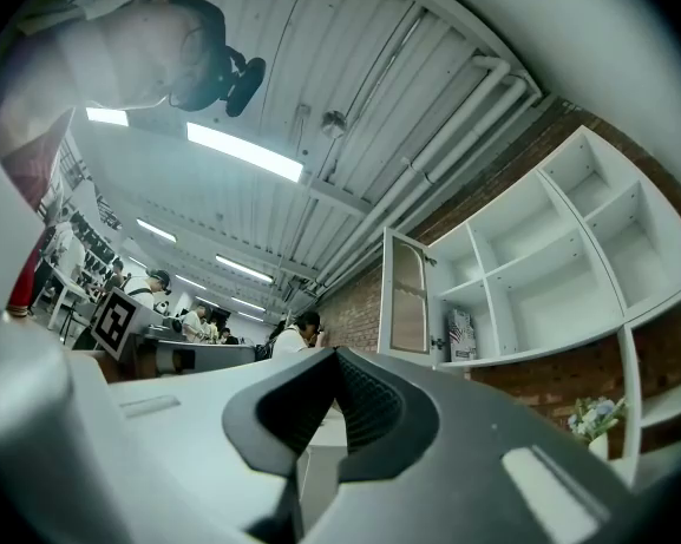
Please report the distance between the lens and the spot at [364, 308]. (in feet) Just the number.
6.8
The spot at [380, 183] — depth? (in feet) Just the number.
5.6
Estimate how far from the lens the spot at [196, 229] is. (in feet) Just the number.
9.1
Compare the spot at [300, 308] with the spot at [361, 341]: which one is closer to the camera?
spot at [361, 341]
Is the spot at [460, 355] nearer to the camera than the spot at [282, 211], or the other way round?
spot at [460, 355]
